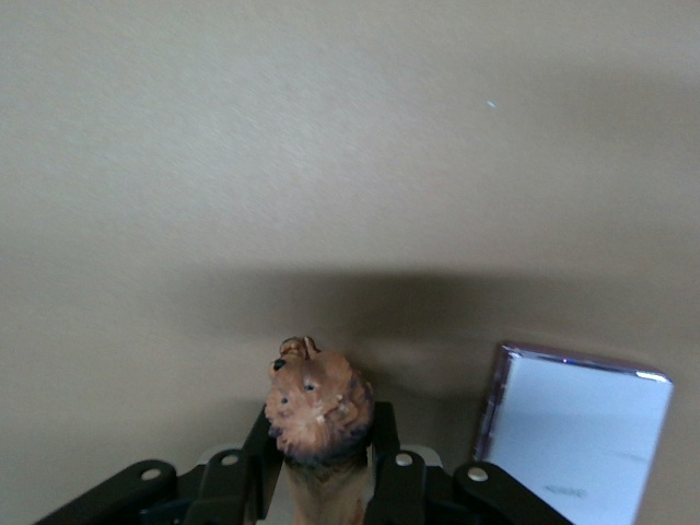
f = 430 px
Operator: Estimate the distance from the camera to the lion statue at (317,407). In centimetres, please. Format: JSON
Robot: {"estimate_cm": 12.9}
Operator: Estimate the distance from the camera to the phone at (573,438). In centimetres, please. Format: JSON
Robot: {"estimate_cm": 18.0}
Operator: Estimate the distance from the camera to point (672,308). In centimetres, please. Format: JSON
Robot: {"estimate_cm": 18.6}
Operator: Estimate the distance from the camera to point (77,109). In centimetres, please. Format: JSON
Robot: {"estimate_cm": 16.8}
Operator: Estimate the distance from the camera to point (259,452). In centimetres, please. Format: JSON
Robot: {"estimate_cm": 12.5}
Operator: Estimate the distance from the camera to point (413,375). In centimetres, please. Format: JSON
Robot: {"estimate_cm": 18.6}
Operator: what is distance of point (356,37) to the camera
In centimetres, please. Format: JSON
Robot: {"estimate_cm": 16.8}
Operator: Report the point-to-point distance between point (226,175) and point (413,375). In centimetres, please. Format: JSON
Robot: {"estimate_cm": 11.6}
